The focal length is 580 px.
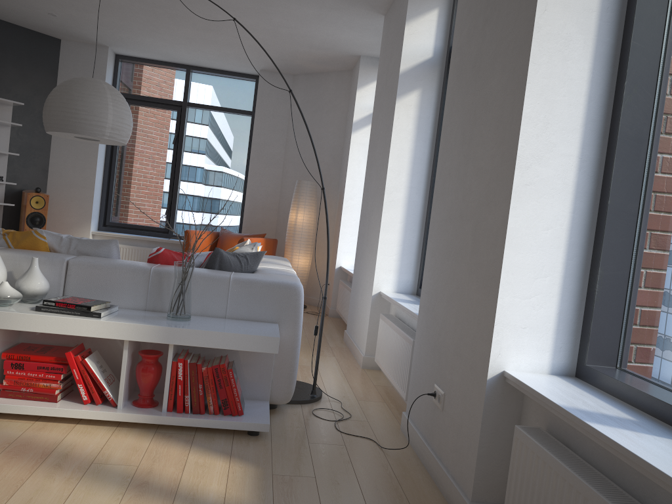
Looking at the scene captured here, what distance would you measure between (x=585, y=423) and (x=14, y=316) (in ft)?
7.73

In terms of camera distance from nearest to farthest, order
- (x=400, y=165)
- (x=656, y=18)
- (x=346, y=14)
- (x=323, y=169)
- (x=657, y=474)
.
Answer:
1. (x=657, y=474)
2. (x=656, y=18)
3. (x=400, y=165)
4. (x=346, y=14)
5. (x=323, y=169)

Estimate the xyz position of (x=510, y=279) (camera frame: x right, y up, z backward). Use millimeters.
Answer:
(636, -102, -2125)

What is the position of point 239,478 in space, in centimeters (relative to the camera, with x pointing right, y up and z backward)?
(-39, -91, -234)

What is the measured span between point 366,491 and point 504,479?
0.55 metres

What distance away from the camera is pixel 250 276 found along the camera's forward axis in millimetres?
3172

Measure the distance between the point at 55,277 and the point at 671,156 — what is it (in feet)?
9.17

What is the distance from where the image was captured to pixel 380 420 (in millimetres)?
3258

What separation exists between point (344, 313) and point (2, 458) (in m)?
3.90

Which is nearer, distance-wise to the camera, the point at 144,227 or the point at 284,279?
the point at 284,279

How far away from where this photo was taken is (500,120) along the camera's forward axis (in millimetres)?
2293

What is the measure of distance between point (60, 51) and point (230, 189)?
2.76 meters

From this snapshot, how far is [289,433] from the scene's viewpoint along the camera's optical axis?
114 inches

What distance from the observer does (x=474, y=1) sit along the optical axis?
9.10 feet

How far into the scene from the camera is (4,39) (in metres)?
6.94

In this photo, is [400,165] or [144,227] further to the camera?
[144,227]

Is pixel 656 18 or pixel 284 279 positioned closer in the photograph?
pixel 656 18

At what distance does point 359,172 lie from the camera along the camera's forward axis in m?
6.66

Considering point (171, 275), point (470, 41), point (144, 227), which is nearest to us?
point (470, 41)

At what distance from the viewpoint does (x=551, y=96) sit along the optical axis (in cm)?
210

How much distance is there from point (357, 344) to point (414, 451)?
195 cm

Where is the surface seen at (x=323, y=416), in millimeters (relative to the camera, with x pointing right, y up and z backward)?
(-67, -910, -3221)

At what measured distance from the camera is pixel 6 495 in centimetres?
201
